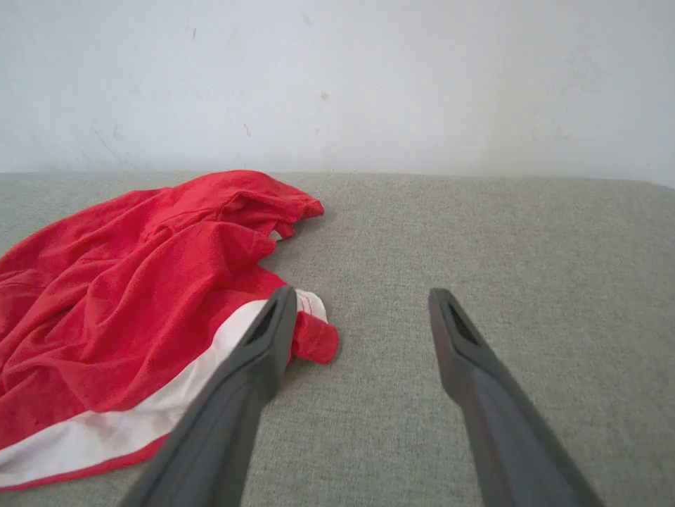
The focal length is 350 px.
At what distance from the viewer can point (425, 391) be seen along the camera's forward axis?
0.206 metres

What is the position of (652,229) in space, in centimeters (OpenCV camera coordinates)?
(29.4, -2.3, 29.7)

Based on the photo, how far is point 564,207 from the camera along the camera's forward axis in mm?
333

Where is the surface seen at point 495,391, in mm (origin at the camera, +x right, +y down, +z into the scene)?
(35, 31, 73)

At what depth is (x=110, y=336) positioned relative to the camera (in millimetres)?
222

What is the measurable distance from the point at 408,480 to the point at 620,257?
25.5 centimetres

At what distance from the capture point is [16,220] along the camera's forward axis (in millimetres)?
400

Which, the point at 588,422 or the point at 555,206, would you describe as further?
the point at 555,206

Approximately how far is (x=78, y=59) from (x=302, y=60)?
327mm

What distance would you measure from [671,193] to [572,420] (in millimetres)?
314

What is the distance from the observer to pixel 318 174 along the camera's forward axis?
43.6cm

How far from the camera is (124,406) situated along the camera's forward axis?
20.1 cm

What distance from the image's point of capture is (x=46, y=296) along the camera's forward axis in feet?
0.828

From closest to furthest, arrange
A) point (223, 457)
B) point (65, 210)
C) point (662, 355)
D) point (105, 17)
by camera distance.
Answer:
point (223, 457) < point (662, 355) < point (65, 210) < point (105, 17)

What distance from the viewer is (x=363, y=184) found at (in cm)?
39.7

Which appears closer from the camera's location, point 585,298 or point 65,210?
point 585,298

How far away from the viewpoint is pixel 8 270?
28.7 centimetres

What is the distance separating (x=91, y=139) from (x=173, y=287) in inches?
20.83

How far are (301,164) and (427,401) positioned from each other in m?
0.439

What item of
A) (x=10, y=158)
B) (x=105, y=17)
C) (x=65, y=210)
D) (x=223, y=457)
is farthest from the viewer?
(x=10, y=158)

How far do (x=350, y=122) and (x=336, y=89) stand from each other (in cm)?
4.7

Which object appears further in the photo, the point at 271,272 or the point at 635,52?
the point at 635,52

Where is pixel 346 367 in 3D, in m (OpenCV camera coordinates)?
(0.007, 0.075, 0.224)
